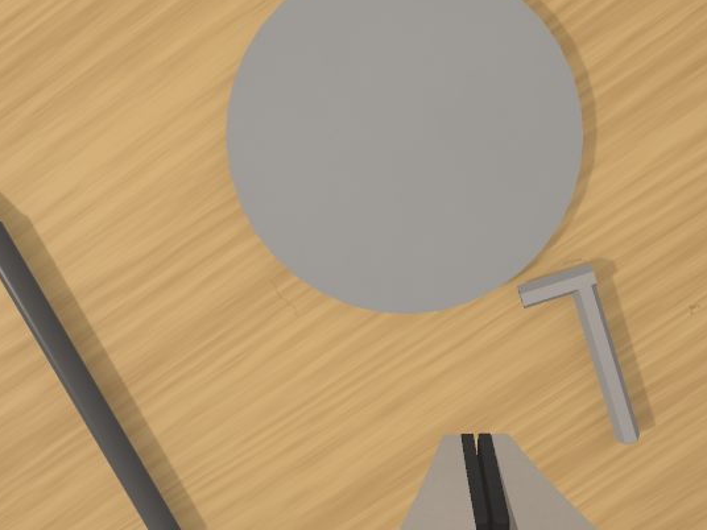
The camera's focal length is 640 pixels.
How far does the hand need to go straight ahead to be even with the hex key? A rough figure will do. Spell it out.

Six centimetres

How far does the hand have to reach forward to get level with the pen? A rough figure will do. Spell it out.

Seven centimetres

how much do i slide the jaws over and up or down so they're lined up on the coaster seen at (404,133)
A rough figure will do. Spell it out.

One centimetre to the left, then six centimetres up

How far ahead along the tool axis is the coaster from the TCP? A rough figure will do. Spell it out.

Seven centimetres

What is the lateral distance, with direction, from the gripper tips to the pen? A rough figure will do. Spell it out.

Eleven centimetres to the left

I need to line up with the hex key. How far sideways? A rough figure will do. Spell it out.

Four centimetres to the right

